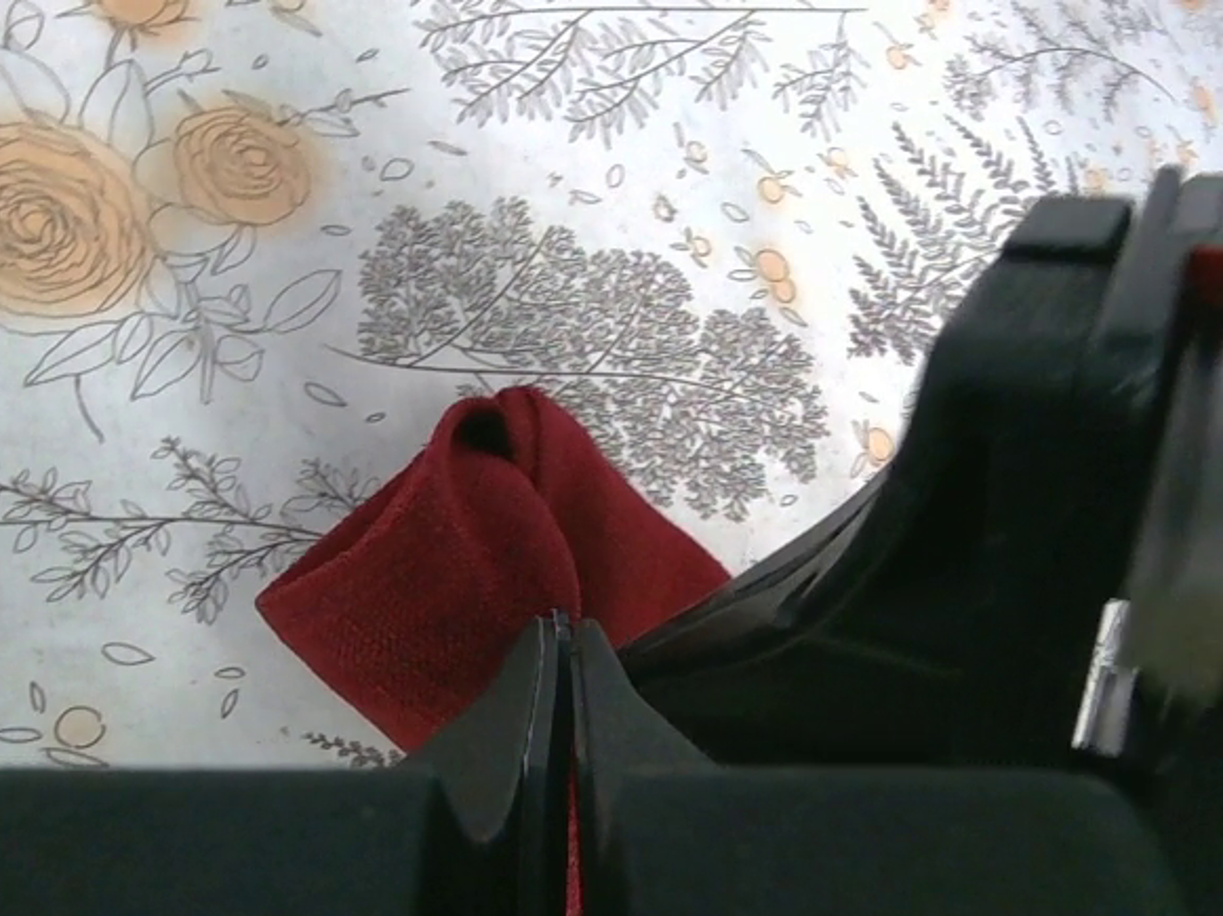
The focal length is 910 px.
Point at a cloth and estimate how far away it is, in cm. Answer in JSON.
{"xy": [510, 531], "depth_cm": 15.2}
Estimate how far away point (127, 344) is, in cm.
16.9
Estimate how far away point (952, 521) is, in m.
0.090
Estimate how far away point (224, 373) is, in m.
0.177
